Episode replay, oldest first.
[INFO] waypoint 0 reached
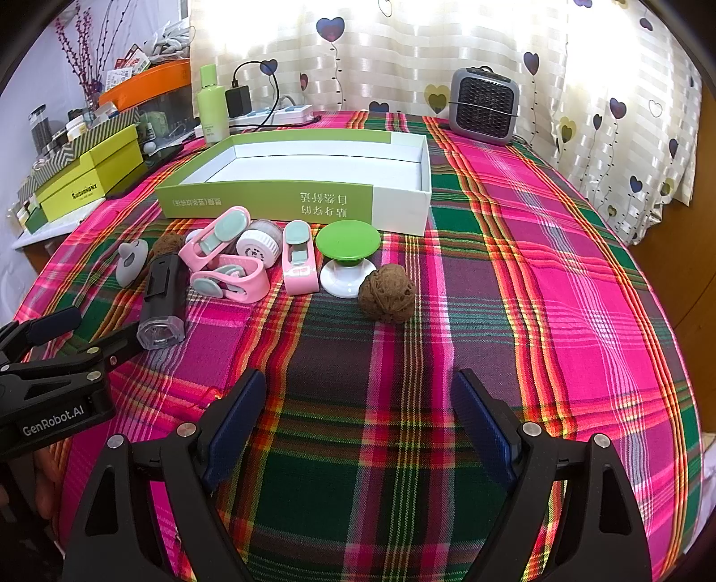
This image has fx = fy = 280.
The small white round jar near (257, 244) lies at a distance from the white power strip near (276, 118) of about 41.7cm.
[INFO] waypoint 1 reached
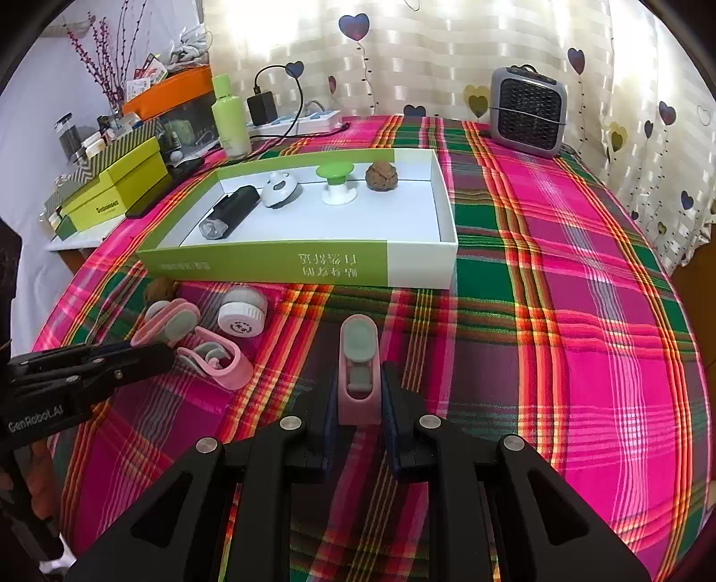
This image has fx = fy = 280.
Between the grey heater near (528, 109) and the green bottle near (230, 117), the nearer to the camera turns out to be the grey heater.
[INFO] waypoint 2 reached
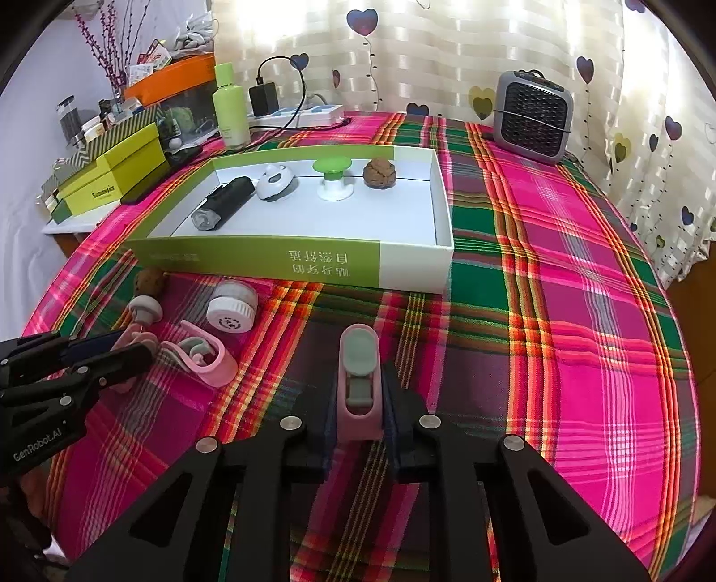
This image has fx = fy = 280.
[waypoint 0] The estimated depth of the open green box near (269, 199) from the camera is 18.4cm.
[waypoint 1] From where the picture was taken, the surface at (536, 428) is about 9.9cm away.
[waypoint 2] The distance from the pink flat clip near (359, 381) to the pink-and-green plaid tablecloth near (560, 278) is 16.2cm.
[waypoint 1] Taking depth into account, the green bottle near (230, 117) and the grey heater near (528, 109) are 44.1cm apart.
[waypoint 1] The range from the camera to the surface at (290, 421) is 7.8cm.
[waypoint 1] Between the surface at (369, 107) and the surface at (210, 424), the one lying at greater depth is the surface at (369, 107).
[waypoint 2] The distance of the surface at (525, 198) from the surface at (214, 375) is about 29.9cm.
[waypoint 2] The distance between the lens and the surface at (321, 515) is 8.7cm.
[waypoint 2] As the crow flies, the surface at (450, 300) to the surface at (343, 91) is 53.9cm.
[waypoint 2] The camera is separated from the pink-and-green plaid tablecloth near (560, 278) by 15.9cm.
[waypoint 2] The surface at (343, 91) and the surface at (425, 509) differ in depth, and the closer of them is the surface at (425, 509).
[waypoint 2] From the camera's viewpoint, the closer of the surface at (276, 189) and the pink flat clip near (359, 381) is the pink flat clip near (359, 381).
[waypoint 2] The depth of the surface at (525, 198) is 22.7cm.
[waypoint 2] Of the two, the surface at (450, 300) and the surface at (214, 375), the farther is the surface at (450, 300).
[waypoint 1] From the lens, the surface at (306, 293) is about 16.9cm away.
